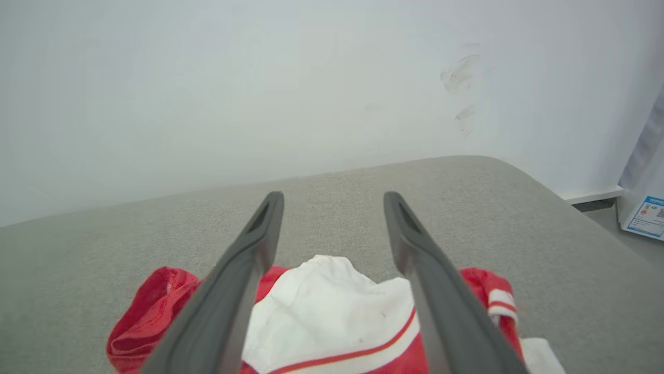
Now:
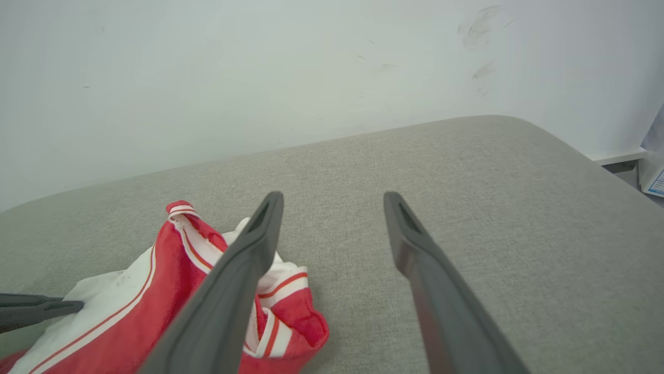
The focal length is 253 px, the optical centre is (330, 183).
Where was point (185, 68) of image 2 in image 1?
[180, 100]
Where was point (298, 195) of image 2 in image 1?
[283, 231]
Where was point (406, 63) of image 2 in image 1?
[393, 104]
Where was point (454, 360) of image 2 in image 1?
on the gripper
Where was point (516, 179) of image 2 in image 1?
[495, 222]
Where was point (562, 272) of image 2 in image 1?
[538, 319]
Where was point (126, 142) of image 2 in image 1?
[114, 168]
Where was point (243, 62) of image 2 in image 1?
[237, 97]
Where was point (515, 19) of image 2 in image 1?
[494, 68]
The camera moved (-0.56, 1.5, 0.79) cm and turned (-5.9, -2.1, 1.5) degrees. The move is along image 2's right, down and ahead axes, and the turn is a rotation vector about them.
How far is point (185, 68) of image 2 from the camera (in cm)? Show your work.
In image 1: (180, 100)
Lens distortion: small
Corrected for the turn = (180, 100) rotated by (5.9, 2.1, -1.5) degrees = (184, 76)
Shift in y = 76 - 68 = 8 px, too small to triangulate
Depth by eye: about 51.3 cm
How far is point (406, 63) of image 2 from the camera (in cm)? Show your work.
In image 1: (393, 104)
Lens distortion: small
Corrected for the turn = (393, 104) rotated by (5.9, 2.1, -1.5) degrees = (403, 72)
Shift in y = 72 - 63 = 9 px, too small to triangulate
Depth by eye: about 52.2 cm
